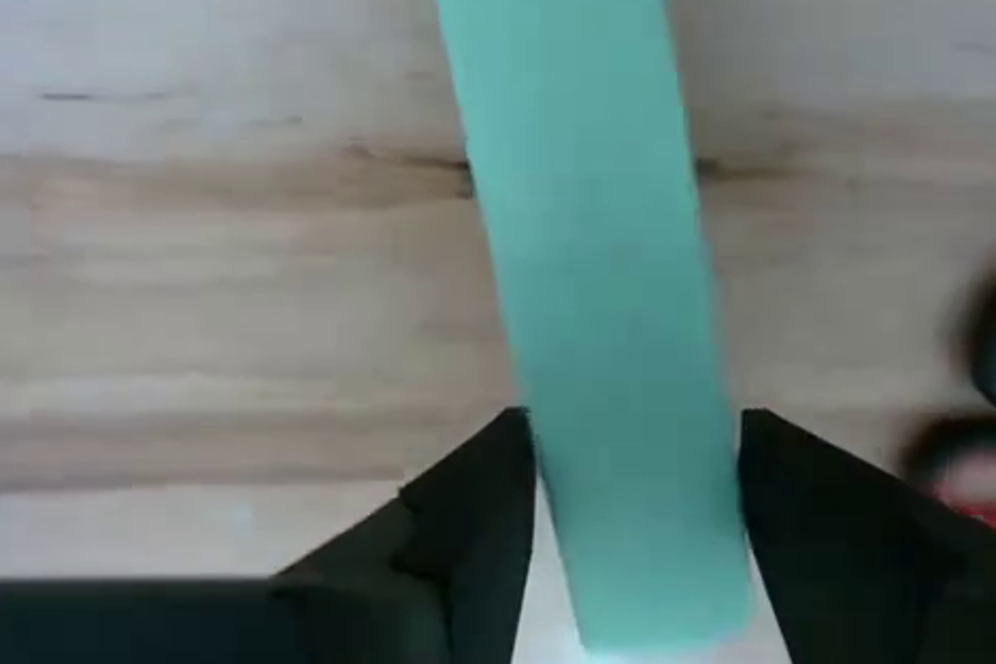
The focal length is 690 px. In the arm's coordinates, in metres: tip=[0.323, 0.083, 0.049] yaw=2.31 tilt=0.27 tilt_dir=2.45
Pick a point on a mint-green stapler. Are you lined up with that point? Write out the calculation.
Mint-green stapler: pixel (575, 216)
Spot straight below the gripper: (643, 446)
Offset right in the picture ≈ -0.012 m
Offset up in the picture ≈ 0.037 m
Picture right, in the arm's axes = (cos(yaw), sin(yaw)) = (cos(2.31), sin(2.31)) = (-0.674, 0.739)
Picture up, in the arm's axes = (-sin(yaw), cos(yaw)) = (-0.739, -0.674)
Move = offset right · picture right + offset up · picture up = -0.012 · (-0.674, 0.739) + 0.037 · (-0.739, -0.674) = (-0.019, -0.034) m
New position = tip + move = (0.323, 0.083) + (-0.019, -0.034) = (0.304, 0.049) m
Distance to move = √((-0.019)² + (-0.034)²) = 0.039 m
Lined up (within 0.02 m)? 0.039 ≥ 0.02, so no
